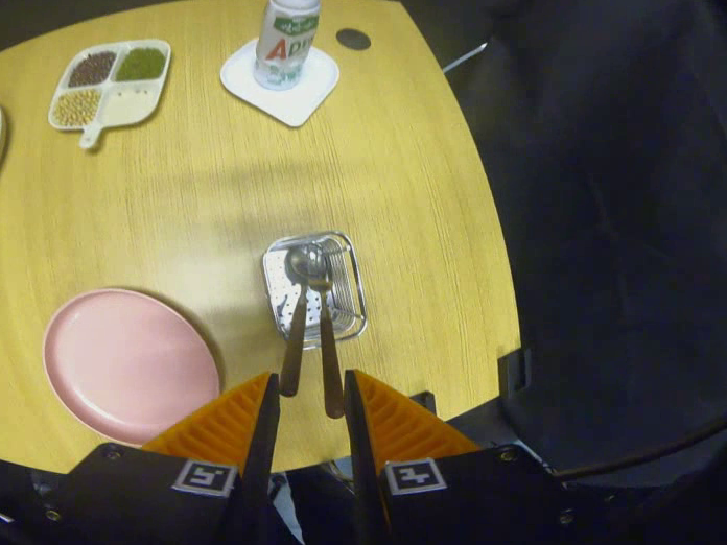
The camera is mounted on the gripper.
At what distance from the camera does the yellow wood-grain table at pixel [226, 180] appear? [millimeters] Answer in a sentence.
In camera coordinates, the yellow wood-grain table at pixel [226, 180] has a depth of 344 mm.
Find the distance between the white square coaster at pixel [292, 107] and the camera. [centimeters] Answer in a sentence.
Measured from the camera, the white square coaster at pixel [292, 107] is 36.7 cm away.
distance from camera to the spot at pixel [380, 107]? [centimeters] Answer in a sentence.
In camera coordinates, the spot at pixel [380, 107] has a depth of 41.3 cm.
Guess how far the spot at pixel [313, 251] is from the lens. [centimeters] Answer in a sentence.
The camera sees the spot at pixel [313, 251] at a depth of 35.4 cm.
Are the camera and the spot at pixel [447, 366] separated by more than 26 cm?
Yes.
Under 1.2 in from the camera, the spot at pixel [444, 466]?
No.
